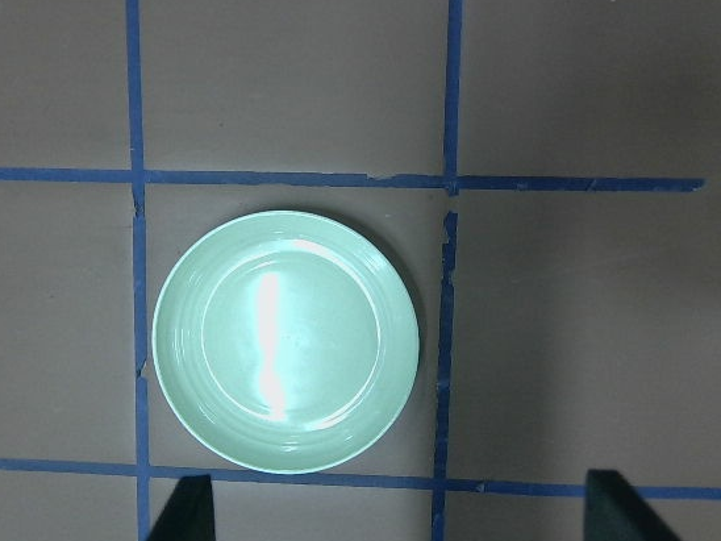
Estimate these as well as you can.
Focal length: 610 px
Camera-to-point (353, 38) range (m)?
0.455 meters

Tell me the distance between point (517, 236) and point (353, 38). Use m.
0.195 meters

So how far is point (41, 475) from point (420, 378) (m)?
0.332 meters

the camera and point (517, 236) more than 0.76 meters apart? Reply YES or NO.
NO

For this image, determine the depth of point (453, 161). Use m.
0.465 meters

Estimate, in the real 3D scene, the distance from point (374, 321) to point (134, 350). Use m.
0.197 meters

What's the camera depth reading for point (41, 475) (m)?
0.513 meters

